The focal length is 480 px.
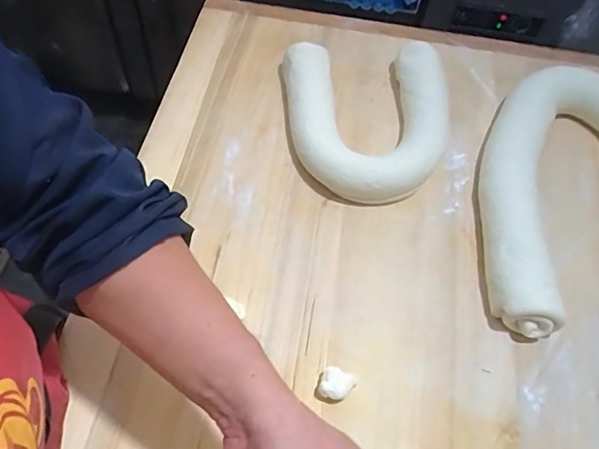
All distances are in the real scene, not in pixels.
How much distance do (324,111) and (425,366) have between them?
33.1 centimetres

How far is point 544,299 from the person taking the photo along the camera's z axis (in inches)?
18.78

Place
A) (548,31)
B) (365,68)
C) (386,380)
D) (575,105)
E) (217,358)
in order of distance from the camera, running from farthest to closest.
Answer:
1. (548,31)
2. (365,68)
3. (575,105)
4. (386,380)
5. (217,358)

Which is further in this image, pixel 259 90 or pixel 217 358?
pixel 259 90

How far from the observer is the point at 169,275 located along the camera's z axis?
311 millimetres

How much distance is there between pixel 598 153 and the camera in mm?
611

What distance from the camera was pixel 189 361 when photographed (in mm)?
300

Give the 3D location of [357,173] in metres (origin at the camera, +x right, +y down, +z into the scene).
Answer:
(0.067, -0.059, 0.558)

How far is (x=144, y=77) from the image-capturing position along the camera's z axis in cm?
142.5

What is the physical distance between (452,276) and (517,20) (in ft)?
2.785

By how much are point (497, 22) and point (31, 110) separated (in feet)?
3.750

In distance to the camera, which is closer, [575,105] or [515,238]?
[515,238]

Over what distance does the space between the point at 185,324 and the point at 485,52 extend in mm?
655

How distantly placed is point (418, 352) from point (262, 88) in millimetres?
410

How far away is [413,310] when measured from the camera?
0.513m

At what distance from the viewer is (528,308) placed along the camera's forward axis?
0.477m

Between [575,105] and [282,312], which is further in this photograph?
[575,105]

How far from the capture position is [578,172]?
599mm

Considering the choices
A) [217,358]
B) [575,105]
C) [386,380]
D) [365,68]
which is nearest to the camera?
[217,358]

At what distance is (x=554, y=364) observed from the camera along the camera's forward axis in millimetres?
493

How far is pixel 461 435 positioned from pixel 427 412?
0.036 metres

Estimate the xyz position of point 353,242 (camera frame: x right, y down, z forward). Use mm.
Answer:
(62, 20, 557)

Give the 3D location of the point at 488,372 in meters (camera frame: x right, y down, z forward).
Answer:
(0.188, 0.147, 0.485)
